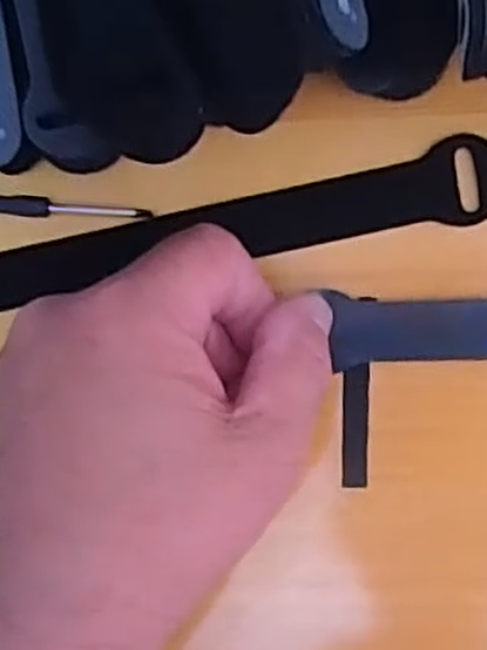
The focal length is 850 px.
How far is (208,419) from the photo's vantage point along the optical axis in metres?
0.217

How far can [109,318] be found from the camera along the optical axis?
8.64 inches

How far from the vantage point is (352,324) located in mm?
275

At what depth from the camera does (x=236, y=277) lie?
0.828 ft

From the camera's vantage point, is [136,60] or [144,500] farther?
[136,60]

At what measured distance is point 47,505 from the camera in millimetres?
218

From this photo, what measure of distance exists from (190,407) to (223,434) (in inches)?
0.44

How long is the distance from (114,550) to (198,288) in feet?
0.241

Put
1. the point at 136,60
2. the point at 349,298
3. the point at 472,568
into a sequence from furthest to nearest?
1. the point at 472,568
2. the point at 349,298
3. the point at 136,60

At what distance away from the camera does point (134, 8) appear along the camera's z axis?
0.757 feet

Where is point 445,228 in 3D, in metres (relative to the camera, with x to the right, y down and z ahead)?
(0.064, -0.030, 0.272)

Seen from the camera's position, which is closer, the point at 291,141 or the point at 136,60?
the point at 136,60

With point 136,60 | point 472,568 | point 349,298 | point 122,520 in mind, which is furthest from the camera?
point 472,568

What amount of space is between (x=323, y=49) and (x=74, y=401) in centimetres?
11.3

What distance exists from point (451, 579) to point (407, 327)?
0.396m

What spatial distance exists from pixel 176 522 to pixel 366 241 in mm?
114

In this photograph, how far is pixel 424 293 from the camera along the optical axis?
0.274m

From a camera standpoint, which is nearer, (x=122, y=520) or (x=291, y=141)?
(x=122, y=520)

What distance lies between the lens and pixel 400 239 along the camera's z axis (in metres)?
0.274

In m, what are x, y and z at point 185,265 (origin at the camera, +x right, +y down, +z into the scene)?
(-0.015, -0.015, 0.234)

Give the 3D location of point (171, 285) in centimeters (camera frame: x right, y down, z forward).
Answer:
(-1.8, -1.0, 22.8)

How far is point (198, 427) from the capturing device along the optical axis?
0.706 feet
